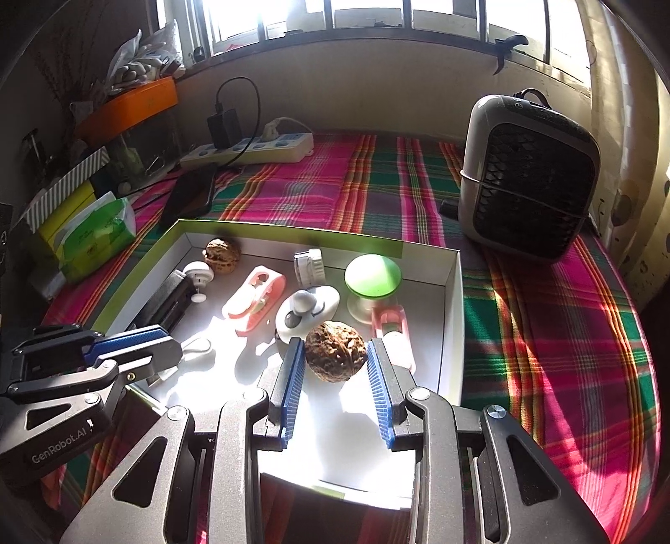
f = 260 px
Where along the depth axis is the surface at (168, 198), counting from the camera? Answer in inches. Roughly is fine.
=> 12 inches.
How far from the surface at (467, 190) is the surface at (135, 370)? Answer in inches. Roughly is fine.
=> 10 inches.
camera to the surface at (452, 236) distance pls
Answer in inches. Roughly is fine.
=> 8 inches.
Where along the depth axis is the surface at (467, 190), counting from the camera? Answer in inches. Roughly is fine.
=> 7 inches.
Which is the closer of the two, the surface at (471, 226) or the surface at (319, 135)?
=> The surface at (471, 226).
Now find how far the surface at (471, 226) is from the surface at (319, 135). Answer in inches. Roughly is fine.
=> 14 inches.
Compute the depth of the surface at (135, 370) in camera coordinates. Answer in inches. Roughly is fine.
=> 4 inches.
